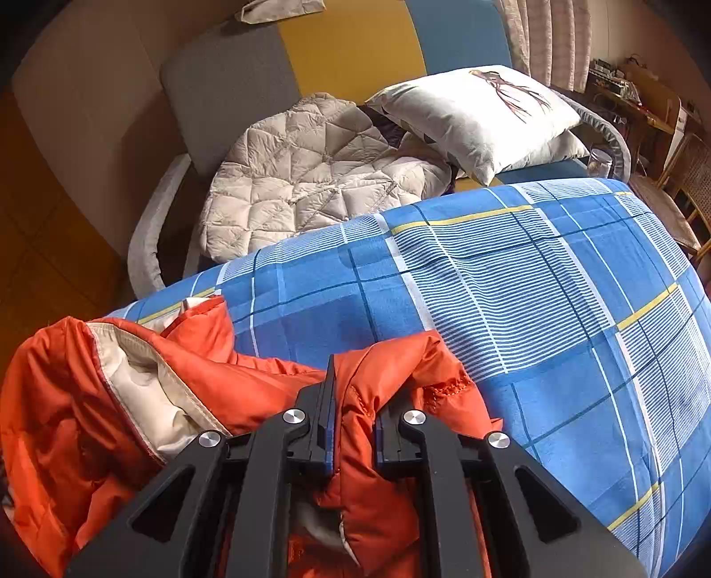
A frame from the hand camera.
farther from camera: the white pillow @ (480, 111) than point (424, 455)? Yes
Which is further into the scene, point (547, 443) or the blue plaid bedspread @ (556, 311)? Looks like the blue plaid bedspread @ (556, 311).
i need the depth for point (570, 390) Point (570, 390) sits about 14.4cm away.
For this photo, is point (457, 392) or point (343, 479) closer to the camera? Point (343, 479) is in front.
